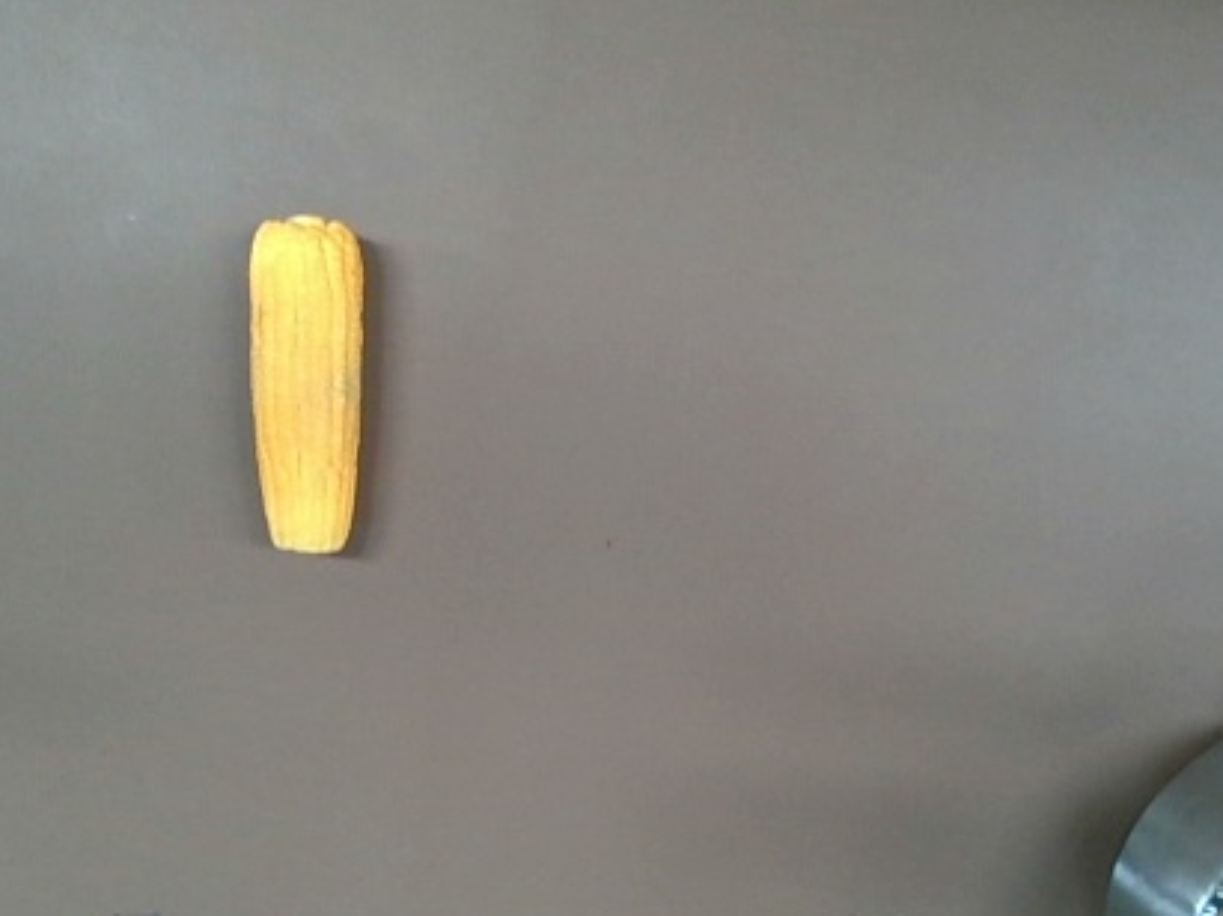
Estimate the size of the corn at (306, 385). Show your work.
Physical size ≈ 15.3 cm
Edges: (306, 218), (306, 551)
Size in pixels = 551 − 218 = 333 px
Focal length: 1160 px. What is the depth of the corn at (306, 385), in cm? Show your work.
Distance = focal length × physical size / size in pixels = 1160 × 15.3 / 333 = 53.3 cm
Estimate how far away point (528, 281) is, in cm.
55.6
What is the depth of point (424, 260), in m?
0.555
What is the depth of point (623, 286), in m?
0.556
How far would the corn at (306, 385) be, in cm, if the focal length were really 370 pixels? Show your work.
Distance = focal length × physical size / size in pixels = 370 × 15.3 / 333 = 17.0 cm
